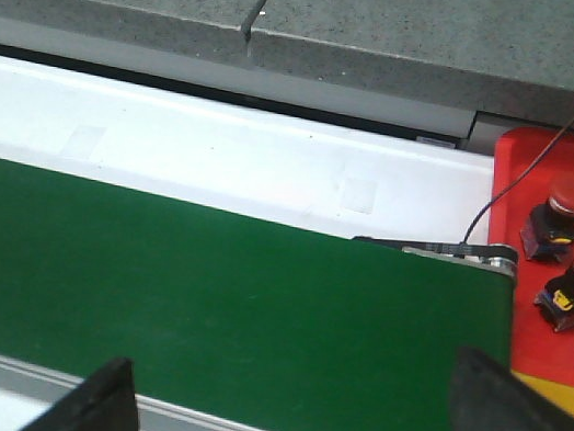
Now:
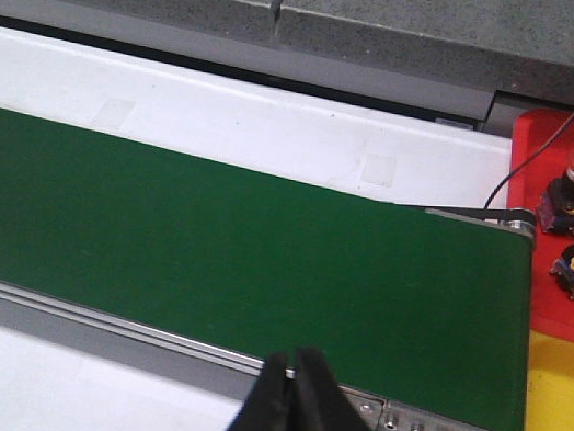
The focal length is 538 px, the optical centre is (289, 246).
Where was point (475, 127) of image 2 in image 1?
[458, 145]
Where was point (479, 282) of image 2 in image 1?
[458, 328]
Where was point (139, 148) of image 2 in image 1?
[104, 189]
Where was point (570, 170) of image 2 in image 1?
[552, 200]
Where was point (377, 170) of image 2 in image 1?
[356, 195]
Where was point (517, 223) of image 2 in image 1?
[497, 260]
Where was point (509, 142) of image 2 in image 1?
[492, 161]
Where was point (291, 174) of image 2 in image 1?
[268, 203]
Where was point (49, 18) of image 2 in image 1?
[14, 39]
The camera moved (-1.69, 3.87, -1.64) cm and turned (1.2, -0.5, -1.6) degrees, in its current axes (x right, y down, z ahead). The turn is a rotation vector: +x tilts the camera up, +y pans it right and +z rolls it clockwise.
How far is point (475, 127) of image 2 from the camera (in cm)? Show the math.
Match in image 1: (458, 145)
Lens distortion: small
Without the rotation = (458, 145) rotated by (-1.2, 0.5, 1.6) degrees = (465, 161)
Parallax in y = 161 − 127 = 34 px
Pixels from centre = 161 − 246 = -85 px
Depth = (focal length × move down − pixels from centre × move ahead) ÷ parallax = (538 × 3.87 − (-85) × (-1.64)) ÷ 34 = (2082.06 − 139.4) ÷ 34 = 1942.66 ÷ 34 = 57.1 cm
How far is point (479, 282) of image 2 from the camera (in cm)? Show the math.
Match in image 1: (458, 328)
Lens distortion: small
Without the rotation = (458, 328) rotated by (-1.2, 0.5, 1.6) degrees = (461, 345)
Parallax in y = 345 − 282 = 63 px
Pixels from centre = 345 − 246 = 99 px
Depth = (focal length × move down − pixels from centre × move ahead) ÷ parallax = (538 × 3.87 − 99 × (-1.64)) ÷ 63 = (2082.06 − (-162.36)) ÷ 63 = 2244.42 ÷ 63 = 35.6 cm
